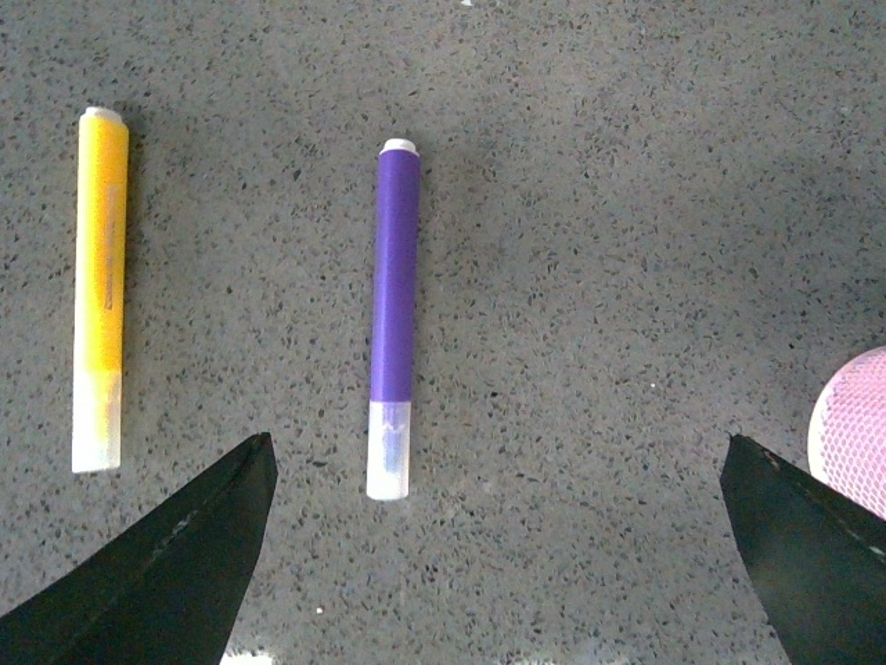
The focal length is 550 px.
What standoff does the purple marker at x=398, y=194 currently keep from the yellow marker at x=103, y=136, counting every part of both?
3.5 in.

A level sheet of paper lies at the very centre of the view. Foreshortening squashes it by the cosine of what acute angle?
6 degrees.

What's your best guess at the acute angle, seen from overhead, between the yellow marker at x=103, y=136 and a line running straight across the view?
90 degrees.

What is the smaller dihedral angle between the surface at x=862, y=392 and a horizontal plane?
84 degrees.

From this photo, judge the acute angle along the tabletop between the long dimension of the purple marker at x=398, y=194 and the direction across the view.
88 degrees.

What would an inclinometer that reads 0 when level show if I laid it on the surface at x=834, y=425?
87 degrees.

